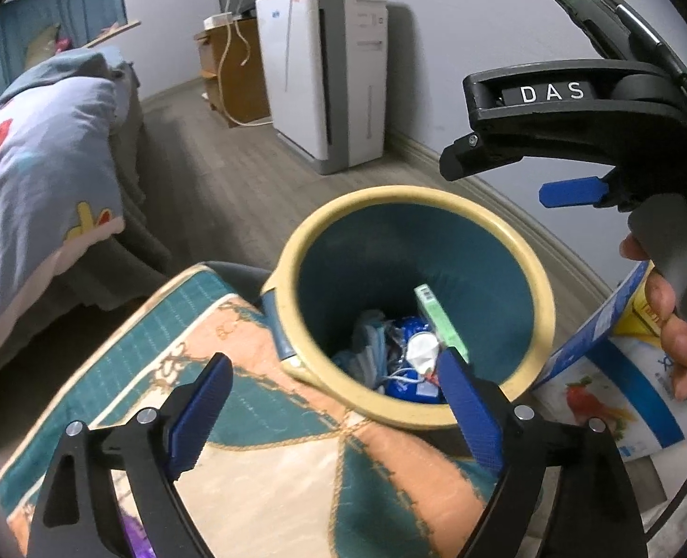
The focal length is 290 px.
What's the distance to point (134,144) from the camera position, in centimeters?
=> 76.9 cm
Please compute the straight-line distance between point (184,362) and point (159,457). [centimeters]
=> 19.9 cm
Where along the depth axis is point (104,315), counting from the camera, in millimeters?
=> 517 mm
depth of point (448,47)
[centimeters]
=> 50.5 cm
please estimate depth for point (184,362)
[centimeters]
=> 22.5 cm
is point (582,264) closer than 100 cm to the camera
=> yes
